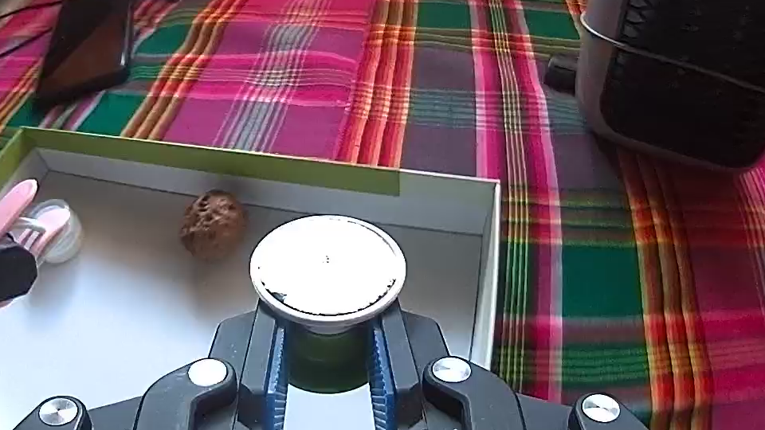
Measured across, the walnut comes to 28 mm.
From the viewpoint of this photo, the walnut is 188 mm away.
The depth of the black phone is 333 mm.
